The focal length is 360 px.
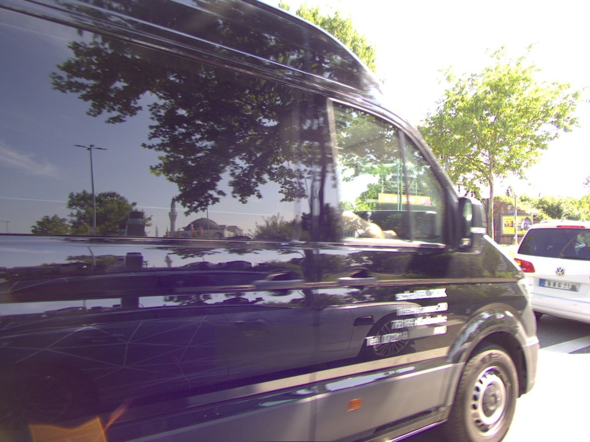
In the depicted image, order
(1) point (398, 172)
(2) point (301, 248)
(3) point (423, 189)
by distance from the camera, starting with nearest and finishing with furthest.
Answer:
(2) point (301, 248) → (1) point (398, 172) → (3) point (423, 189)

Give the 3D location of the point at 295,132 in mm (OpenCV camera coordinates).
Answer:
(2, -382, 1629)

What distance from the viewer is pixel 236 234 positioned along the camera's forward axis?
1523 mm

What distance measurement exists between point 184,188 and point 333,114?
1.04m

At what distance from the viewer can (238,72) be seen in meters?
1.61

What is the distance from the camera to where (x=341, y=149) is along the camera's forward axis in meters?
2.84

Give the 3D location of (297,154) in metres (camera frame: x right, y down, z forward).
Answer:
(0.01, -0.29, 1.63)

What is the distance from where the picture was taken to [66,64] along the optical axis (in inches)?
48.4

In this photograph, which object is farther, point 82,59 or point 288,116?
point 288,116

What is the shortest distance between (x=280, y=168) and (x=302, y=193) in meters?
0.15

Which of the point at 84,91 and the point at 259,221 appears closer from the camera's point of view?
the point at 84,91

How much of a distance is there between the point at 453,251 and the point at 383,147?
32.5 inches

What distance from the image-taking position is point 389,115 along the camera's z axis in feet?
6.77

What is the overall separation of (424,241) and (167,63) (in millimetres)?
1638

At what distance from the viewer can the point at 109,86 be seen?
4.25ft

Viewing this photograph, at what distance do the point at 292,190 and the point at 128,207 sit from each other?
0.68 meters

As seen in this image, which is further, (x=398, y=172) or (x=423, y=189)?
(x=423, y=189)

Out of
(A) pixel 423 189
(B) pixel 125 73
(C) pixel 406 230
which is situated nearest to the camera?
(B) pixel 125 73

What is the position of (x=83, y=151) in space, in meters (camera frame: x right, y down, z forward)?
(-0.74, -0.23, 1.29)

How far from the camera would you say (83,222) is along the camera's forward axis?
1.28 meters

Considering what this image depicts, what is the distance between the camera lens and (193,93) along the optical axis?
144 centimetres

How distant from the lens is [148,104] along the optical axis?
1.25 m

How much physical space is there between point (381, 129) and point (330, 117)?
39 centimetres
